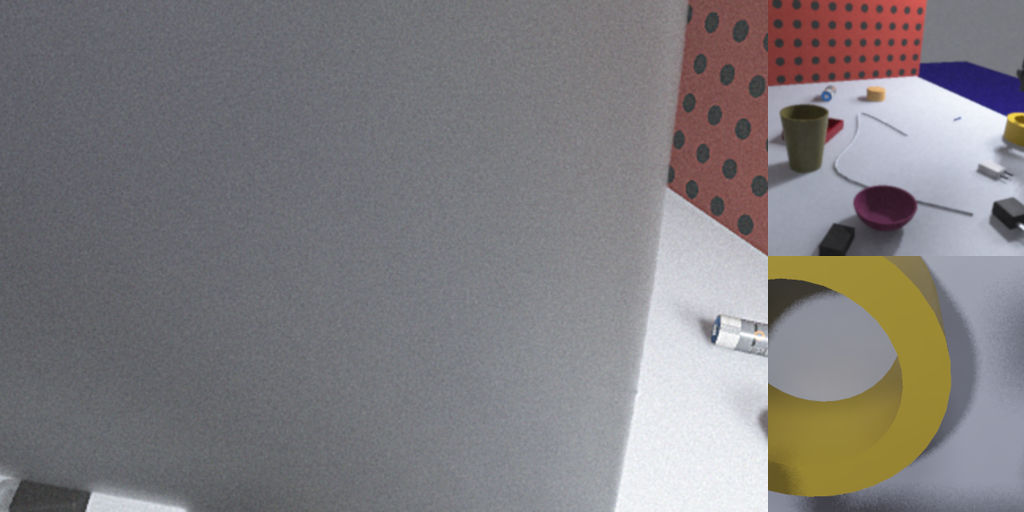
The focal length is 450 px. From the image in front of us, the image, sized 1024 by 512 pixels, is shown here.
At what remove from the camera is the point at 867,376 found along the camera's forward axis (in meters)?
0.210

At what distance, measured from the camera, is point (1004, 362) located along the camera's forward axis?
206 mm

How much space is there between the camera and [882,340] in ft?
0.658

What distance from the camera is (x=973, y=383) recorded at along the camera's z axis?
0.694 feet

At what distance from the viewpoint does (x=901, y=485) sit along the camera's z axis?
9.65 inches

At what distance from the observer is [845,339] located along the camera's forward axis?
0.200m

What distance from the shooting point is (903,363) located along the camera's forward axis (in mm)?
152
